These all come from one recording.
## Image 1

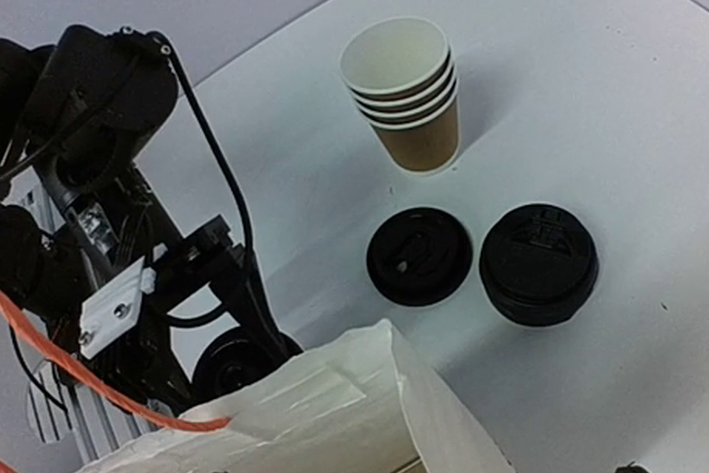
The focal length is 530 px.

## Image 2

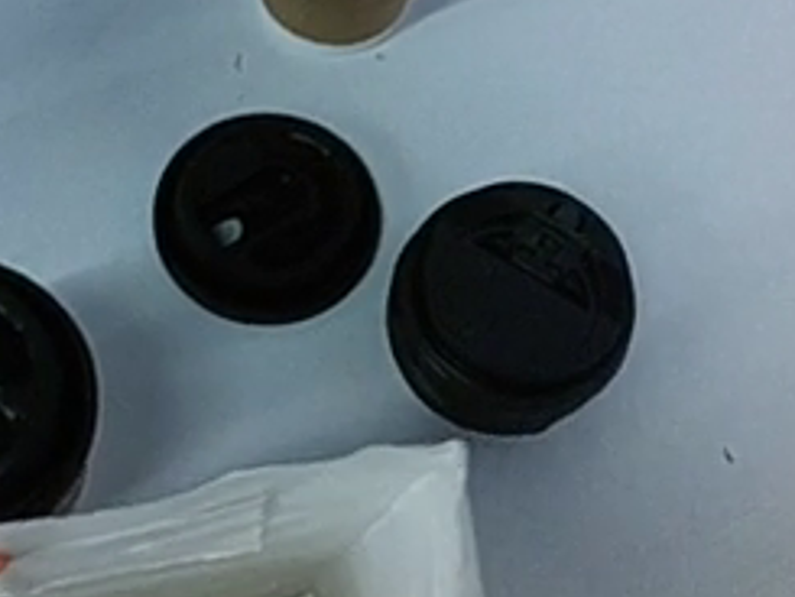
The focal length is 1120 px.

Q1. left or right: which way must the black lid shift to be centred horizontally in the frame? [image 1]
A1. left

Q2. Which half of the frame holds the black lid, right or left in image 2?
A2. left

